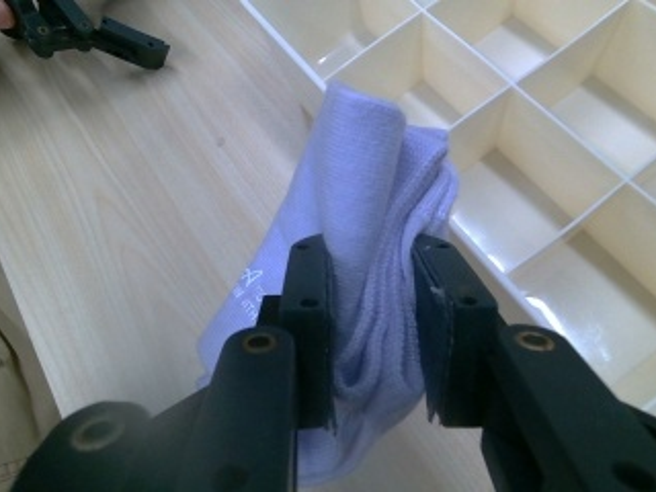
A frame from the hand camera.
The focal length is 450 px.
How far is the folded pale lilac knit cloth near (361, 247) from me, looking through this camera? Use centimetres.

Estimated at 9.2 centimetres.

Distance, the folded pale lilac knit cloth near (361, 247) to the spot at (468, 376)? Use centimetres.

I'd say 3.2 centimetres.

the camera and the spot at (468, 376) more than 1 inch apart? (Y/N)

Y

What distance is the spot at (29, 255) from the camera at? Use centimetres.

I'd estimate 26.8 centimetres.

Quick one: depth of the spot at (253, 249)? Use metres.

Somewhere near 0.236 metres.

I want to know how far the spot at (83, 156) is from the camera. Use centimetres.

28.5 centimetres from the camera.

